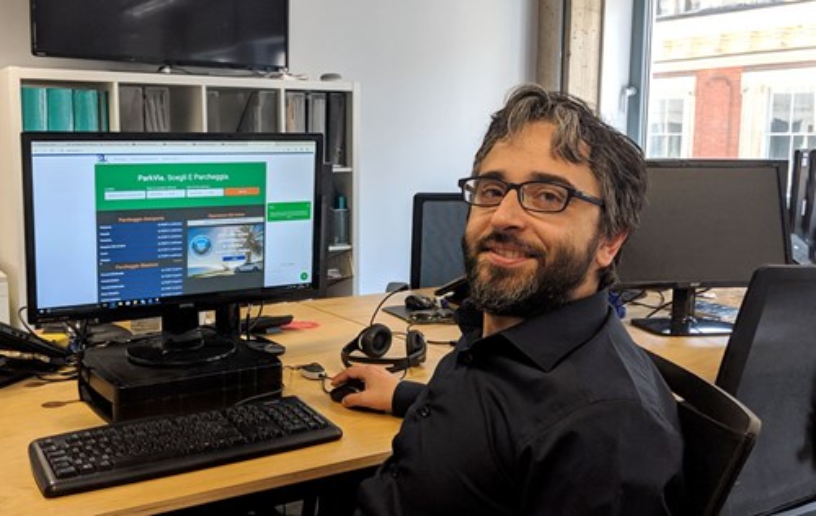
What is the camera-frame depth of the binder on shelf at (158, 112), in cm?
356.9
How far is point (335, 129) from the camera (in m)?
4.004
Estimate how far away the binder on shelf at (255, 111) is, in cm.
387.1
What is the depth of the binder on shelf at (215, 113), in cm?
394.7
